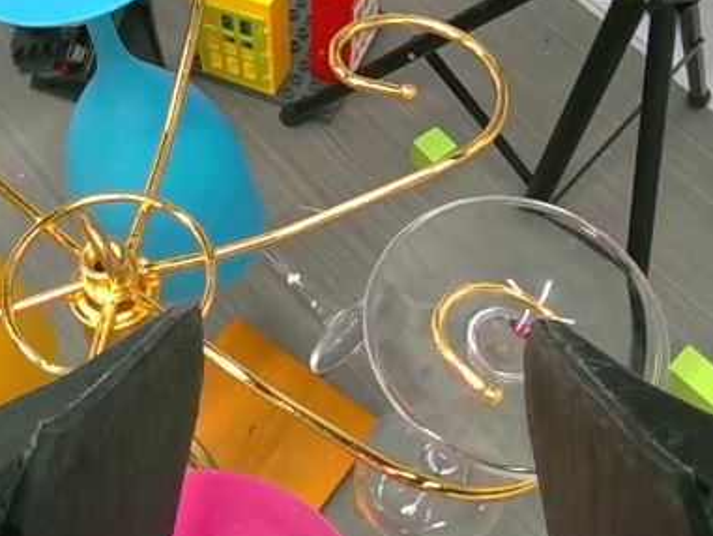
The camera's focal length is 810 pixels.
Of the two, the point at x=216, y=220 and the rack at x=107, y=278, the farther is the point at x=216, y=220.
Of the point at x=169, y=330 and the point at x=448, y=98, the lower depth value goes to the point at x=169, y=330.
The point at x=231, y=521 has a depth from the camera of 17.2 cm.
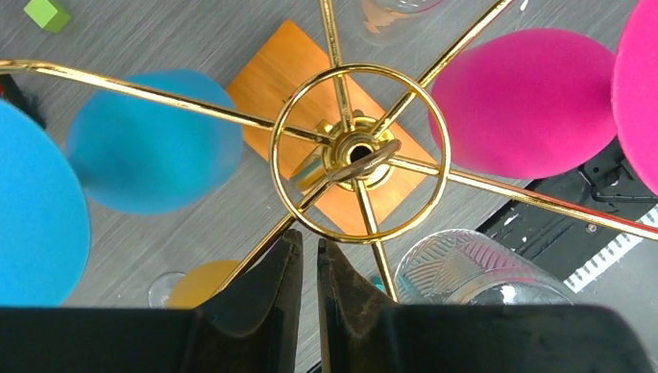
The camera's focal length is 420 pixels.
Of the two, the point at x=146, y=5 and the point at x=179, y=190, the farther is the point at x=146, y=5.
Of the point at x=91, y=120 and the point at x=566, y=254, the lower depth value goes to the point at x=91, y=120.
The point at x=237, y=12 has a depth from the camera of 42.6 cm.
